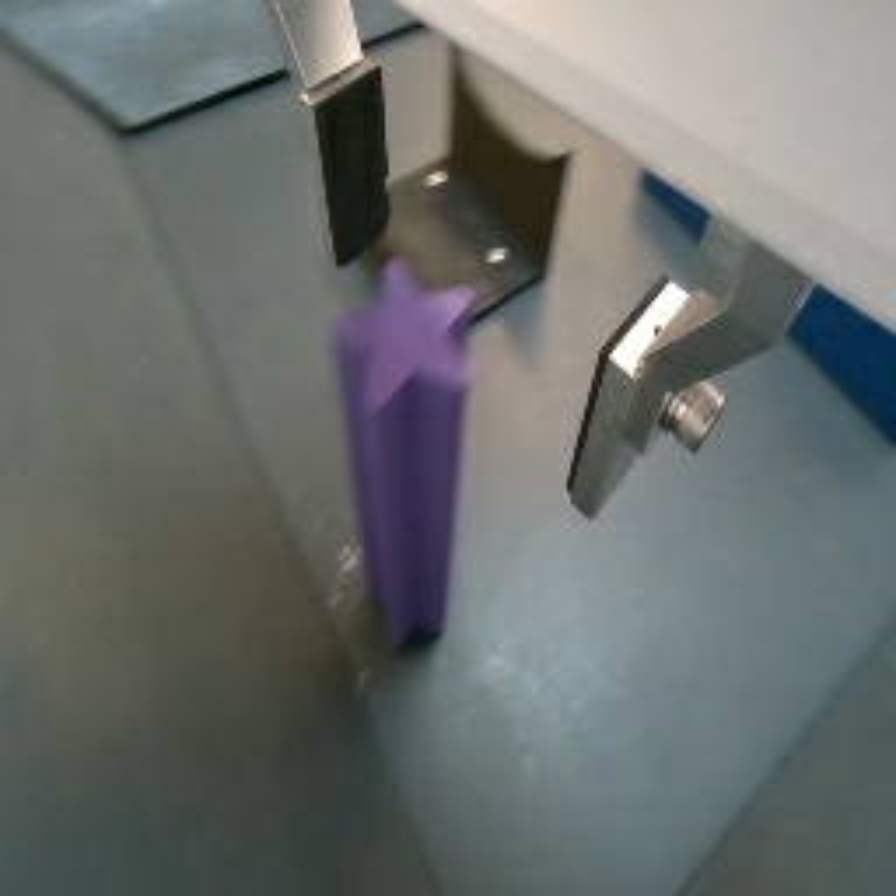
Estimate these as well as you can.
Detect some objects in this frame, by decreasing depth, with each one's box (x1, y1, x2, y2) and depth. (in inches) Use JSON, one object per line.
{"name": "gray metal plate", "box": [0, 0, 410, 130], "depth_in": 17.4}
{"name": "brown metal bracket", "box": [371, 56, 567, 318], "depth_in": 15.9}
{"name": "blue plastic object", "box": [644, 175, 896, 441], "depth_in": 13.2}
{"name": "purple star-shaped prism", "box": [336, 262, 472, 644], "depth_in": 6.1}

